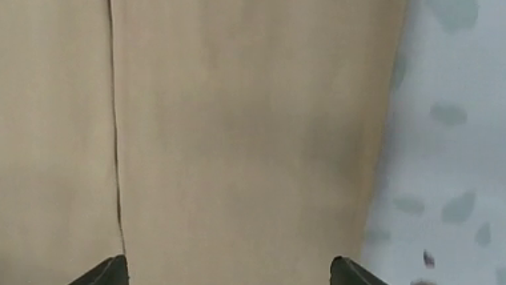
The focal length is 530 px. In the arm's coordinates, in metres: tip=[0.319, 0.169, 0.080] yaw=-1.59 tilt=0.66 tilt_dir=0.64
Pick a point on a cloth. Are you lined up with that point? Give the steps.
Cloth: pixel (167, 49)
Spot straight below the gripper: (305, 192)
Error right in the picture ~ -0.060 m
Error up in the picture ~ 0.053 m
Picture right, in the arm's axes = (cos(yaw), sin(yaw)) = (cos(-1.59), sin(-1.59)) = (-0.019, -1.000)
Picture up, in the arm's axes = (-sin(yaw), cos(yaw)) = (1.000, -0.019)
Move = error right * picture right + error up * picture up = -0.060 * (-0.019, -1.000) + 0.053 * (1.000, -0.019) = (0.054, 0.059) m
Goal = tip + move = (0.319, 0.169) + (0.054, 0.059) = (0.373, 0.228) m
Length of the move = sqrt(0.054**2 + 0.059**2) = 0.080 m
Lined up (within 0.02 m)? 0.080 >= 0.02, so no
